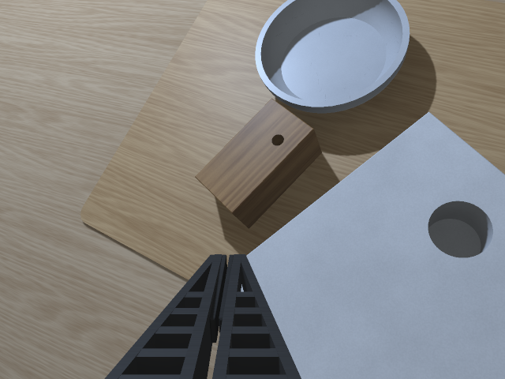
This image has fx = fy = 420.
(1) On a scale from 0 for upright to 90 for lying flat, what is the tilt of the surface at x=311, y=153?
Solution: 0°.
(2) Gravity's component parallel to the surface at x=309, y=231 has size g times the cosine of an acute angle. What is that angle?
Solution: 90°.
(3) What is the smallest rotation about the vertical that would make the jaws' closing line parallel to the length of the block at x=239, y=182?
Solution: 43°.
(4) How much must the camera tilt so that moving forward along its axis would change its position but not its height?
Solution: 62°.
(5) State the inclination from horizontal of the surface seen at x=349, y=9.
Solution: 44°.
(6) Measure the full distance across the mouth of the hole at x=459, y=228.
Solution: 0.03 metres.
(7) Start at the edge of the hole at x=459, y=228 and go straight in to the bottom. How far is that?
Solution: 0.03 metres.
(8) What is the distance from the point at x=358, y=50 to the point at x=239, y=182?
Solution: 0.13 metres.
